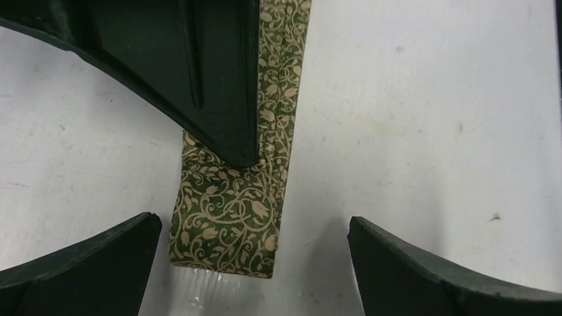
How far do the arm's fingertips sit from the fabric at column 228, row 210, in cm?
2
